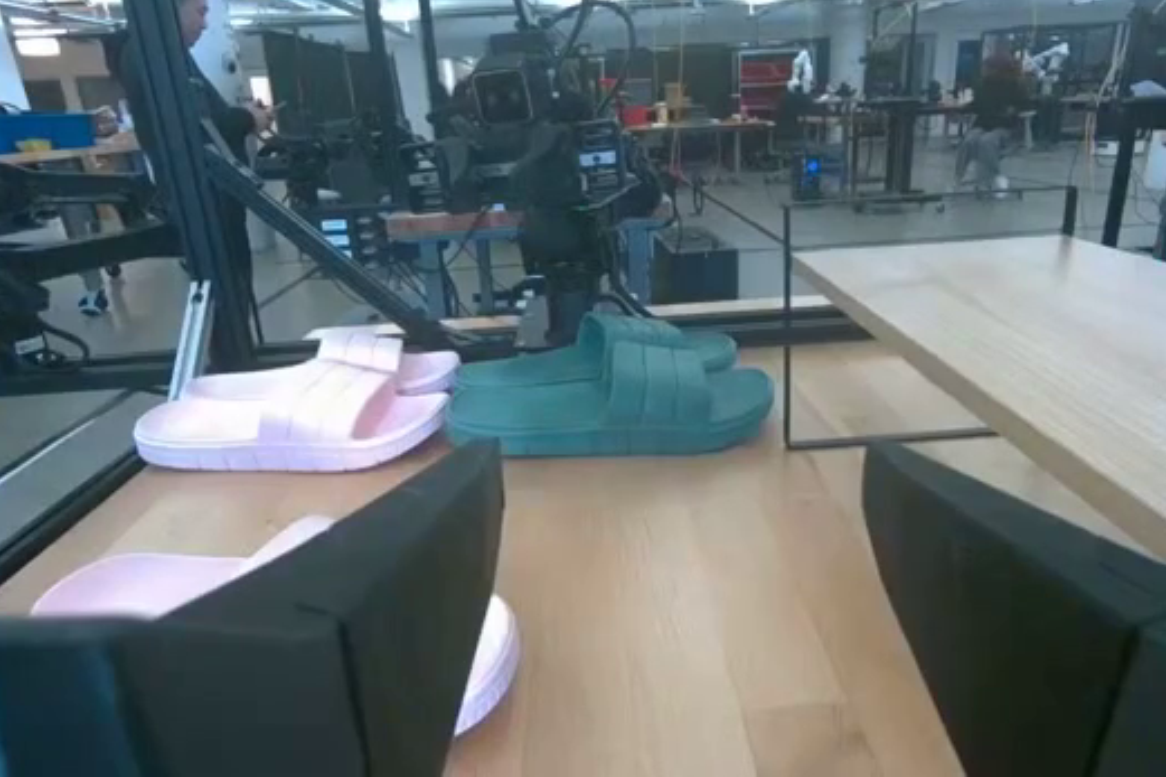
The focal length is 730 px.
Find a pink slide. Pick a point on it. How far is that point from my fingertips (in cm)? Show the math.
Where the fingertips would meet: at (684, 496), depth ≈ 10.9 cm
Pink slide: at (334, 422), depth ≈ 53.9 cm
Ahead = object depth - fingertip depth = 53.9 - 10.9 = 43.0 cm
Right of the fingertips ≈ -21.8 cm
Down from the fingertips ≈ 1.8 cm
Total distance = sqrt(ahead^2 + right^2 + down^2) = sqrt(43.0^2 + (-21.8)^2 + 1.8^2) = 48.2 cm
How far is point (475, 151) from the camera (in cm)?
59.6
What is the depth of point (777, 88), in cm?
402.5
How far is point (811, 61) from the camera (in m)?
3.996
